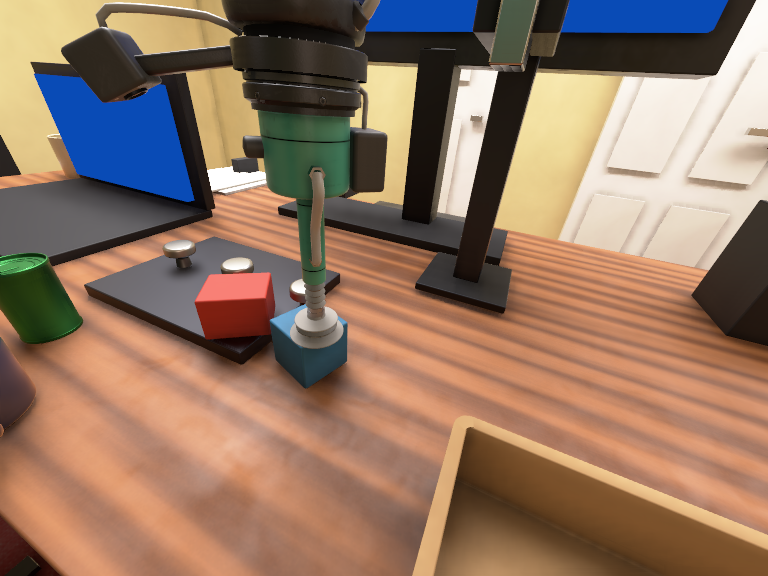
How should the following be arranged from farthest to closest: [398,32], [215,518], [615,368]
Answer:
1. [398,32]
2. [615,368]
3. [215,518]

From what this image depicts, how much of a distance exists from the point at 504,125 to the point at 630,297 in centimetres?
33.1

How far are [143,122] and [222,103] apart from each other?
2727 mm

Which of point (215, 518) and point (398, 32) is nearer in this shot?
point (215, 518)

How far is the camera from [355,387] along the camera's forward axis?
0.27 metres

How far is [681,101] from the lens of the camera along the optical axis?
57.52 inches

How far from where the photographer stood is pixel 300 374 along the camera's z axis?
10.24 inches

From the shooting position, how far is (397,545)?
0.18m

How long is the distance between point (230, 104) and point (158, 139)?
2679 mm

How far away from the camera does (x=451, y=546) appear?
0.574ft

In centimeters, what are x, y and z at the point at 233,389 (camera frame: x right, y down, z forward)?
(-13.0, 8.8, 26.1)

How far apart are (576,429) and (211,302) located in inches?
13.10

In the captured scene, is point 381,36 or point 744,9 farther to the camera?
point 381,36

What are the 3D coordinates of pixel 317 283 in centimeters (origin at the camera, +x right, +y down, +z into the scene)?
(-5.0, -0.3, 22.5)

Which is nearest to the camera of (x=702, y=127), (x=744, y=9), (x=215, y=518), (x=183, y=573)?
(x=183, y=573)

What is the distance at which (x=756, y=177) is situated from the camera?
4.891 ft

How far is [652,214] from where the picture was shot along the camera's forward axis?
172.1cm

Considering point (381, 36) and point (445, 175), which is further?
point (445, 175)

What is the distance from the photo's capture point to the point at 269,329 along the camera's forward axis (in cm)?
29.7

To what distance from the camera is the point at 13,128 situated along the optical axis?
5.562 feet

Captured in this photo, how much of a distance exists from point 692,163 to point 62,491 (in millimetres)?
2391

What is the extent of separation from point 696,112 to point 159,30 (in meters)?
3.40

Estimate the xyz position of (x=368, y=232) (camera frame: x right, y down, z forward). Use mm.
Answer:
(-30, -106, 576)
